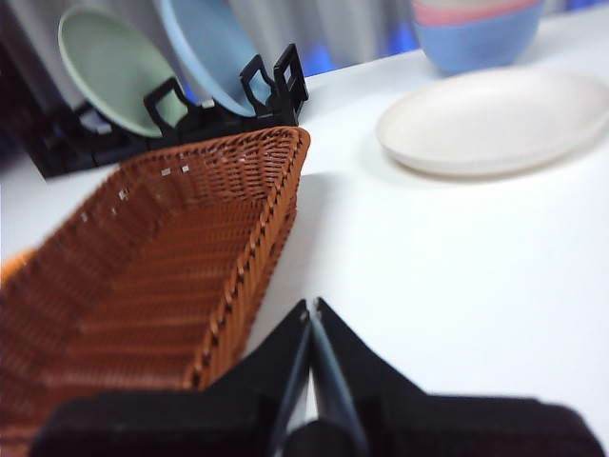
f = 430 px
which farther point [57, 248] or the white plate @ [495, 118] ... The white plate @ [495, 118]
